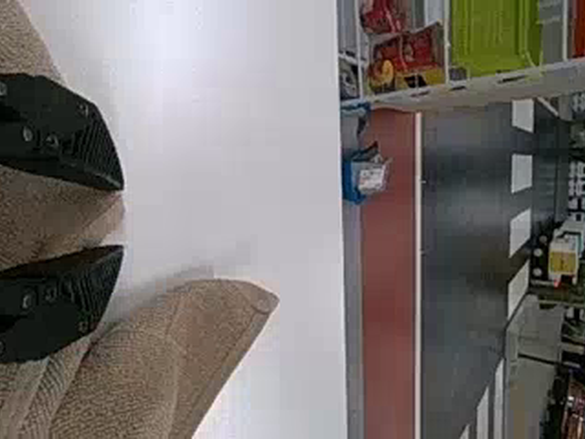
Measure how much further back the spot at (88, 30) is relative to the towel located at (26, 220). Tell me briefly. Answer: Approximately 0.03m.
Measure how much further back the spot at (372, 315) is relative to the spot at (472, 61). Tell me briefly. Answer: Approximately 1.24m.
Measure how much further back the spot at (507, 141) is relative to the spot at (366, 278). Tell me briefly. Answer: Approximately 3.16m.
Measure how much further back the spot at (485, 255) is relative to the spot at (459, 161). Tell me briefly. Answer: Approximately 0.97m.
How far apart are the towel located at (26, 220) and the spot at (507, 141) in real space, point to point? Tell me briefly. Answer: It comes to 6.17m.
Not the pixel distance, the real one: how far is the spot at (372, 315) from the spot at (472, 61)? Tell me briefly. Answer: Somewhere around 1.61m.
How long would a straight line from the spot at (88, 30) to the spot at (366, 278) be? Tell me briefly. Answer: It's about 2.24m.
